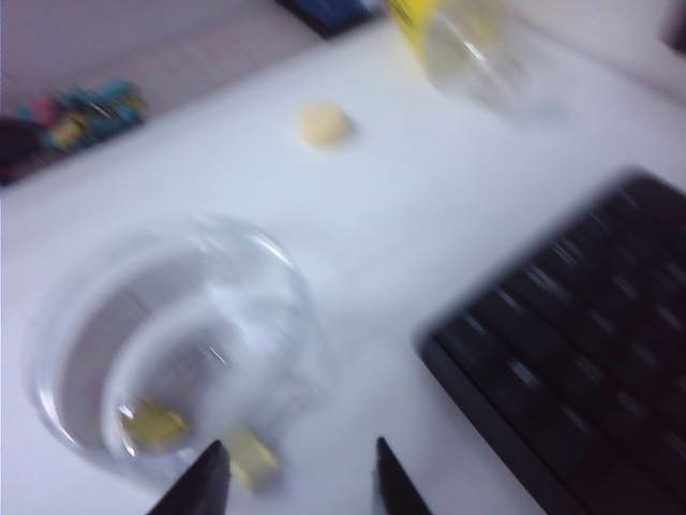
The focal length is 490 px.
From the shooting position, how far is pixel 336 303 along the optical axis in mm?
251

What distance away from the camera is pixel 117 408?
221mm

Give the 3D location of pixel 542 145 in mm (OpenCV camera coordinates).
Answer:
(122, -69, 308)

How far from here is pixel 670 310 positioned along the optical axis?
0.20 meters

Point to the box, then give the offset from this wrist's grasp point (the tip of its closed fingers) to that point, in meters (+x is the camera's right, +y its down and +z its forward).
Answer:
[173,343], offset (-0.078, 0.006, 0.145)

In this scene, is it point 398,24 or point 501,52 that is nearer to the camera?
point 501,52

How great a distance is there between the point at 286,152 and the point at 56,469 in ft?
0.71

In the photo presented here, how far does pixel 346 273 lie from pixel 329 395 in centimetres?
6.8

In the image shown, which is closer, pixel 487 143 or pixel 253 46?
pixel 487 143

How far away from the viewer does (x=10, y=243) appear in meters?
0.30

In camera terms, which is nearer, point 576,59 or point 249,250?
point 249,250

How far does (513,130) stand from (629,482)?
22.0cm

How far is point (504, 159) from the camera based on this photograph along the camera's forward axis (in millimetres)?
304

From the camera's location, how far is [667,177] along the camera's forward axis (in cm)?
28.1

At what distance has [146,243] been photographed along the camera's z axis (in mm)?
204

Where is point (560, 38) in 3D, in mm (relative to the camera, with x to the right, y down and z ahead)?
(161, -167, 375)

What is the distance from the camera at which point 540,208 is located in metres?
0.28

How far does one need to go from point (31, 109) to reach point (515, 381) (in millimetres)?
507
